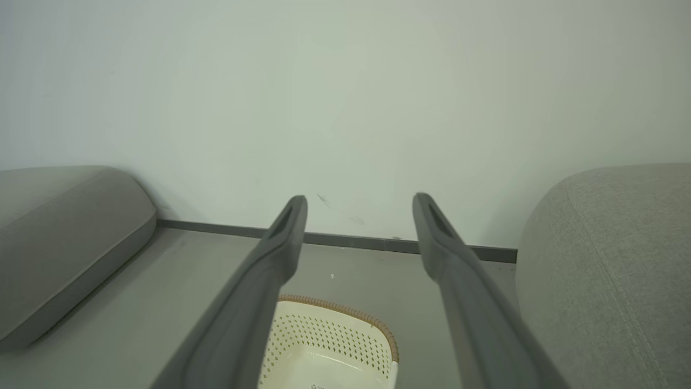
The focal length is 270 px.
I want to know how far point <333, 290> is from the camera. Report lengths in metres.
0.658 m

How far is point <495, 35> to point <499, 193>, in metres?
0.280 m

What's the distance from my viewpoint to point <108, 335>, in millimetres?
674 mm

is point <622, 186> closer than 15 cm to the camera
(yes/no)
No

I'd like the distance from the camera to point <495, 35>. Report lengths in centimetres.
37.5 cm

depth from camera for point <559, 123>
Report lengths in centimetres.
41.1 cm

